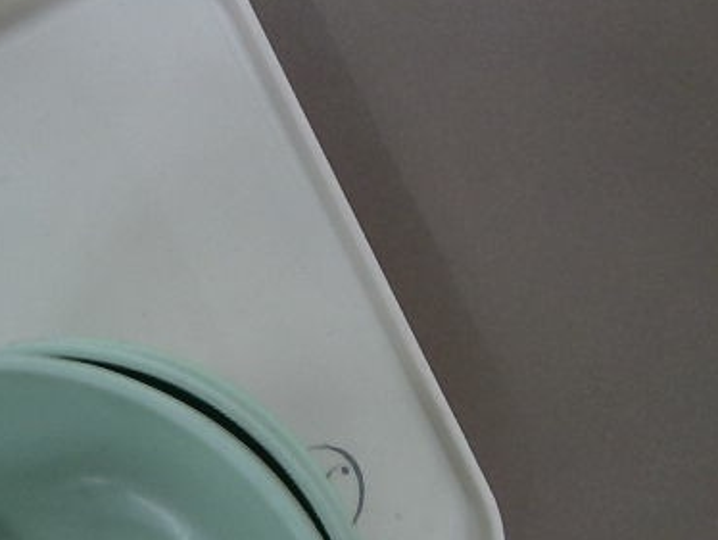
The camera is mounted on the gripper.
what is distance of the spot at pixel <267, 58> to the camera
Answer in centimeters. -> Looks like 24.1 cm.
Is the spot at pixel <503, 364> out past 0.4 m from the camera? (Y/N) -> N
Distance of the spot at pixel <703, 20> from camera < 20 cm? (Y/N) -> N
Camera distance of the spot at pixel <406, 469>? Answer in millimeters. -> Its depth is about 242 mm.
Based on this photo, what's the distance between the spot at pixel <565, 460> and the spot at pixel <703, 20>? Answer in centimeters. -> Approximately 12.5 cm.
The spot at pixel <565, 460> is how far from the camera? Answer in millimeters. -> 242 mm.
